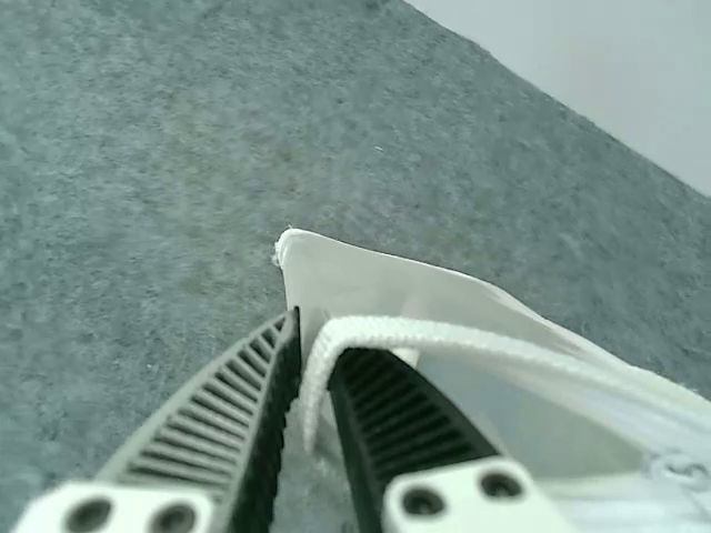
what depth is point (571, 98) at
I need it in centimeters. ~42.1 cm
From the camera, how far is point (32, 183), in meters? ~0.277 m
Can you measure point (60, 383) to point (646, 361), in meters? ~0.353 m
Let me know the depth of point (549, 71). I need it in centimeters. ~41.5 cm
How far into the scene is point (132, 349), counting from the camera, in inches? ~10.1 in
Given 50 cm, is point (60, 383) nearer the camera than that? yes
